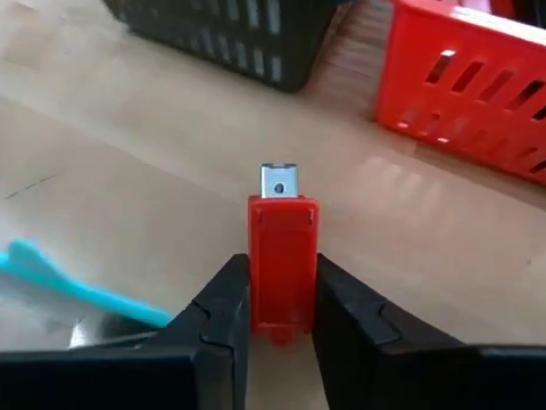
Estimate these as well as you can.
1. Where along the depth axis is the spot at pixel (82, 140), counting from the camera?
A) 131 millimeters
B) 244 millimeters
A
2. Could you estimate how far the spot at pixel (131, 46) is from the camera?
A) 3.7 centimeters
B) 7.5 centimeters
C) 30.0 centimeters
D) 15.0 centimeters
D
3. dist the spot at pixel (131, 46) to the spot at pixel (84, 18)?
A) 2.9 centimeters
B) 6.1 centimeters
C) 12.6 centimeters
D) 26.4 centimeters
A
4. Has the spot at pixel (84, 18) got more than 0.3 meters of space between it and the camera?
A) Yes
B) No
B
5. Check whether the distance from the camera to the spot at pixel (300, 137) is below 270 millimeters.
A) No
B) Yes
B
